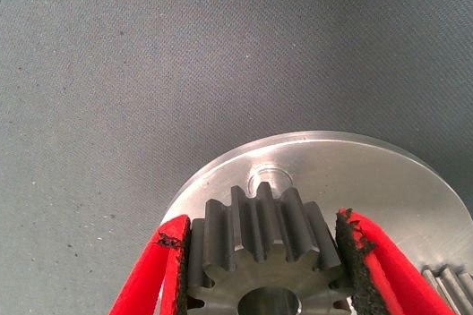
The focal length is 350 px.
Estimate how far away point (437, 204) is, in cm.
12.7
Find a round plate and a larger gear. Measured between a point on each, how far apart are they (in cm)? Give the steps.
Round plate: pixel (361, 173), depth ≈ 12.1 cm
Larger gear: pixel (268, 287), depth ≈ 8.2 cm
Offset in the image plane ≈ 4.3 cm
Depth offset = 12.1 - 8.2 = 3.9 cm
Straight-line distance = sqrt(offset in the image plane^2 + depth offset^2) = sqrt(4.3^2 + 3.9^2) = 5.8 cm
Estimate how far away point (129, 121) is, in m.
0.125
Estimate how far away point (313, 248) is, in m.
0.076
